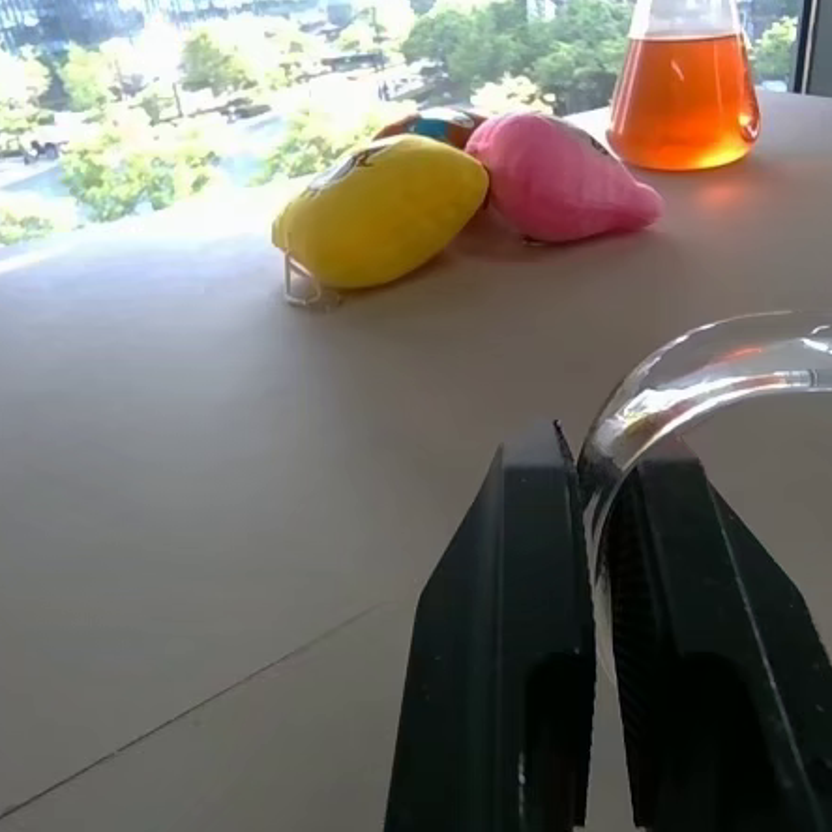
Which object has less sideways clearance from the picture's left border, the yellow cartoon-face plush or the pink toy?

The yellow cartoon-face plush.

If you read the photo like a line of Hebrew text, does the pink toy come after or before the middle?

Before.

